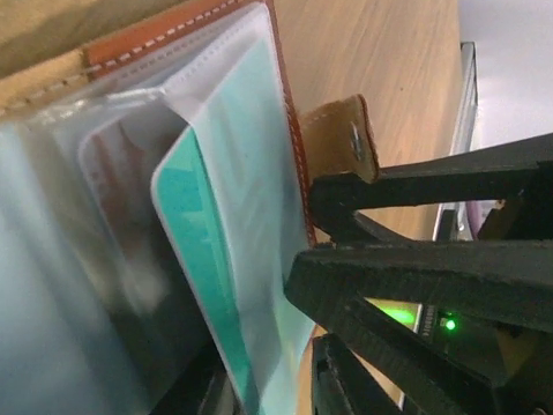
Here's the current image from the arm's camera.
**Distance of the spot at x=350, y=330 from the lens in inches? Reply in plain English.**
Around 4.2 inches.

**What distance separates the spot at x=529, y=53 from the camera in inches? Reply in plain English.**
Roughly 17.6 inches from the viewpoint.

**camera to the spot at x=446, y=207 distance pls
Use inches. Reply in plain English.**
Roughly 14.6 inches from the viewpoint.

